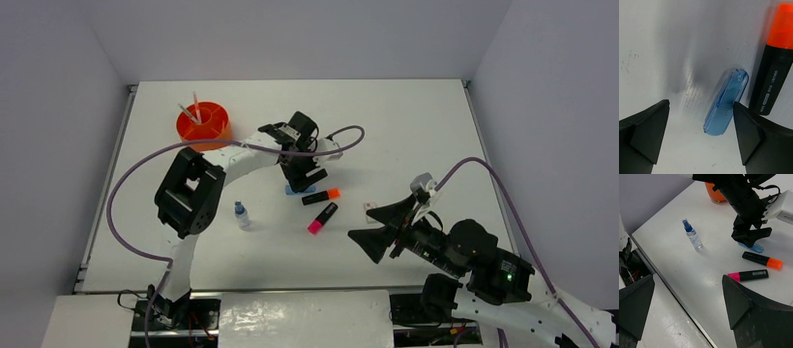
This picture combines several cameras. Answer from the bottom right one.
Do I correct left or right to get aligned with the pink-capped highlighter at (748, 275)?
right
What is the current distance between the fingertips and the blue-capped bottle at (693, 235)? In centimeters, please.
32.9
how far forward must the claw go to be level with the pink-capped highlighter at (748, 275)
In centimeters, please.
13.3
